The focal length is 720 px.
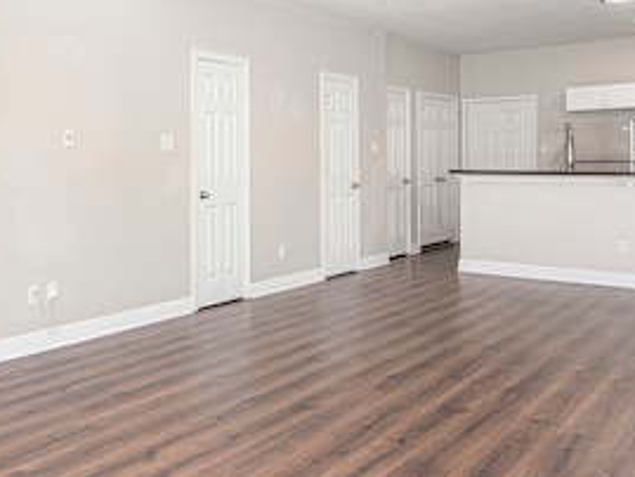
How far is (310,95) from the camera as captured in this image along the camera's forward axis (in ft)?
22.5

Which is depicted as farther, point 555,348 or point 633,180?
point 633,180

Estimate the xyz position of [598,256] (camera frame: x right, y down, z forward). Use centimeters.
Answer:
(260, 12, 742)

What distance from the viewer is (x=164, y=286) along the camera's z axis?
212 inches

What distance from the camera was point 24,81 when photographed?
4176 millimetres

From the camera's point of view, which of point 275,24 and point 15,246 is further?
point 275,24

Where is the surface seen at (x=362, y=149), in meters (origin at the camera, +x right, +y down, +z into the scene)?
(0.45, -0.97, 7.80)

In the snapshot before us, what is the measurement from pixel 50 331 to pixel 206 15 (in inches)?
109

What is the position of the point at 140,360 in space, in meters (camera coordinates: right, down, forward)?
(-1.09, 0.74, 4.36)

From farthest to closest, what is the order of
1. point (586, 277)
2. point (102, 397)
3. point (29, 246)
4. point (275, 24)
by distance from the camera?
point (586, 277) → point (275, 24) → point (29, 246) → point (102, 397)

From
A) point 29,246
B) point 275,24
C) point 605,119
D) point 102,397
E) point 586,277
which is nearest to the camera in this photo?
point 102,397

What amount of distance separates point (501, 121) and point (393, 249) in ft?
8.51

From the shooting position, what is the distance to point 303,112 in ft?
22.2

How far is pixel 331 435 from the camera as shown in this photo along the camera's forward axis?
10.9 feet

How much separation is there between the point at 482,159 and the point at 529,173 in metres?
2.77

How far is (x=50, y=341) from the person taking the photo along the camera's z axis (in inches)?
178

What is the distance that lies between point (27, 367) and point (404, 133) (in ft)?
19.8

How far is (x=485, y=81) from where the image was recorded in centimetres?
1021

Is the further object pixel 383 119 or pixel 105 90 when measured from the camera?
pixel 383 119

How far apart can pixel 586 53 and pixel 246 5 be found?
5.23 metres

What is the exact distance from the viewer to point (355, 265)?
7807 mm

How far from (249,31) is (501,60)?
507 cm

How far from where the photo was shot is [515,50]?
9.89 meters
